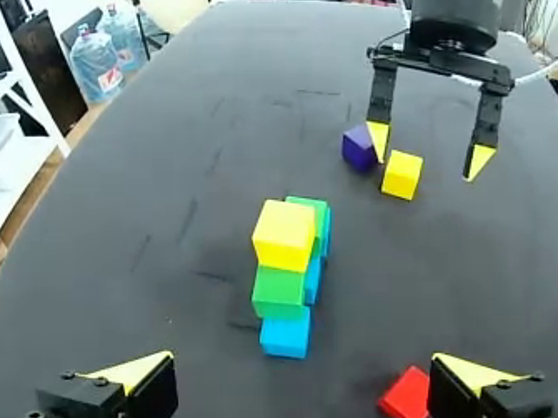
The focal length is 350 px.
Which way do you tap the blue cube at (x=282, y=338), left or right in this view, to close the gap between it and the red cube at (x=405, y=402)?
A. right
B. left
A

Claim one: the red cube at (x=405, y=402) sits left of the yellow cube at (x=282, y=238). Claim two: the red cube at (x=405, y=402) sits right of the yellow cube at (x=282, y=238). Which claim is true, the first claim or the second claim?
A. the second claim
B. the first claim
A

